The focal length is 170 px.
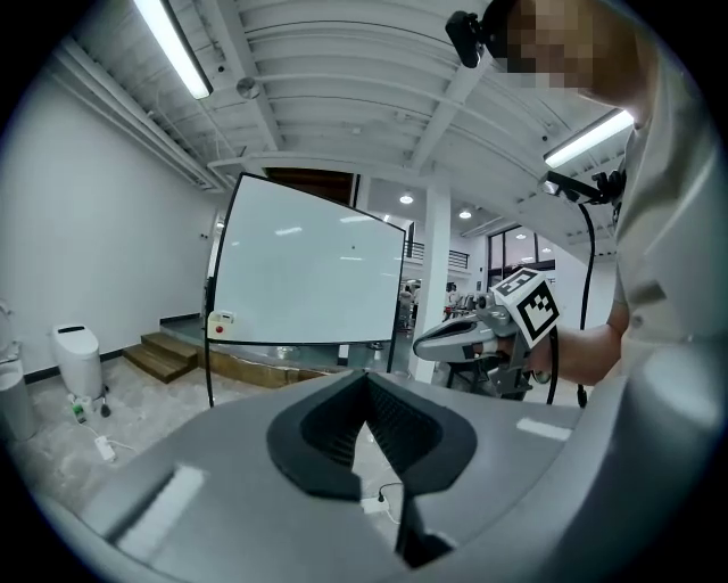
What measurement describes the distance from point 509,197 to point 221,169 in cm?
442.5

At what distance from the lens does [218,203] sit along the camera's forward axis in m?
2.484

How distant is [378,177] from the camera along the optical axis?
1.980m

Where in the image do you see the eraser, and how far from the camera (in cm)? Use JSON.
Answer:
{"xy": [225, 318], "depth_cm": 64.4}

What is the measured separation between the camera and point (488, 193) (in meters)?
2.001

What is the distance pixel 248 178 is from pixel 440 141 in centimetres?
198.6

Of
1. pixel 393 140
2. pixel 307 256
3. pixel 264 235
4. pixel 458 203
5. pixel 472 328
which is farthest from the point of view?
pixel 458 203

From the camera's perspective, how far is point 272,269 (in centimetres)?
84.1

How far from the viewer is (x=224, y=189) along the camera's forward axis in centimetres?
218.2

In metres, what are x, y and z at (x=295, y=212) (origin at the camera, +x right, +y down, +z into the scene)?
(-0.388, -0.431, 0.886)

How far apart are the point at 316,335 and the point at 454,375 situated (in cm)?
207.4

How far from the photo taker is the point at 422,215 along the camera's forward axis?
11.349 ft

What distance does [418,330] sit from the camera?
1.863 m

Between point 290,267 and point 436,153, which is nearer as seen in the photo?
point 290,267

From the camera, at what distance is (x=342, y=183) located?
93.23 inches

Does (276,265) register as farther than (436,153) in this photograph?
No

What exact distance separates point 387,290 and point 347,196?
2.019 m

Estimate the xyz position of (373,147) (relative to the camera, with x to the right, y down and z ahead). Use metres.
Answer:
(0.121, -1.748, 1.772)
